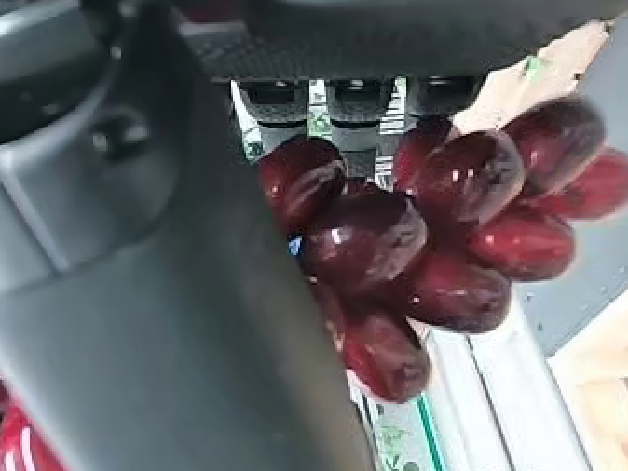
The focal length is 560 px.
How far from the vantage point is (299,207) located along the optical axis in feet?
0.359

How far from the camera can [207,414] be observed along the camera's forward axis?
60 millimetres

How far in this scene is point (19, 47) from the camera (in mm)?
50

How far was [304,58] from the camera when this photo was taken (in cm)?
7.4

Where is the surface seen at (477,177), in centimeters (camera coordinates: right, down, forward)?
(3.2, -1.1, 11.1)

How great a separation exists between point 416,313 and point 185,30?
7.0 centimetres

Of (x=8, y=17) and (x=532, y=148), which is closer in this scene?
(x=8, y=17)

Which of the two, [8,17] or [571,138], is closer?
[8,17]

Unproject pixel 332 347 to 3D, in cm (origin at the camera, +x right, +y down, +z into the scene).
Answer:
(0.2, 1.5, 7.4)

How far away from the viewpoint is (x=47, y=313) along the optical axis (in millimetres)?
52

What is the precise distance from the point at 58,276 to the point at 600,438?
579 millimetres

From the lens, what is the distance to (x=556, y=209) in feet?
0.395

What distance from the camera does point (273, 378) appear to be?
6.3 cm

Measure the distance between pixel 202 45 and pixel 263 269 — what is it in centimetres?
3.0

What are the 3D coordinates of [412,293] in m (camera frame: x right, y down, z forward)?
(0.019, 0.011, 0.110)

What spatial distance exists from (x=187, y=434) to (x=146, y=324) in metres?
0.014

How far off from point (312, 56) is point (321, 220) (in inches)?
1.55

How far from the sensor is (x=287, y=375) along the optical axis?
0.212ft

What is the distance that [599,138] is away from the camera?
0.118 metres

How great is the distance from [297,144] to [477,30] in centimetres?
5.9

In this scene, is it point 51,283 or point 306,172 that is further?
point 306,172
